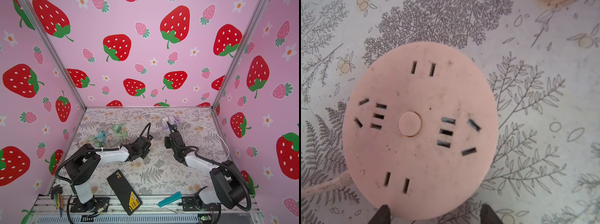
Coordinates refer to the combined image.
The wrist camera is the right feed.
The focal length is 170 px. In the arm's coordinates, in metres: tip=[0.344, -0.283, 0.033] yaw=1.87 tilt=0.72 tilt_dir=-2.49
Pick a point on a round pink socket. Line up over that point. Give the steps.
Round pink socket: at (420, 128)
Going straight down, the gripper lands at: (435, 213)
Error right in the picture ≈ -0.005 m
Error up in the picture ≈ 0.044 m
Picture right, in the arm's axes = (cos(yaw), sin(yaw)) = (cos(1.87), sin(1.87)) = (-0.295, 0.956)
Picture up, in the arm's axes = (-sin(yaw), cos(yaw)) = (-0.956, -0.295)
Move = error right × picture right + error up × picture up = -0.005 × (-0.295, 0.956) + 0.044 × (-0.956, -0.295) = (-0.041, -0.018) m
New position = tip + move = (0.344, -0.283) + (-0.041, -0.018) = (0.303, -0.301) m
Distance to move = √((-0.041)² + (-0.018)²) = 0.045 m
Already lined up (within 0.02 m)? 0.045 ≥ 0.02, so no
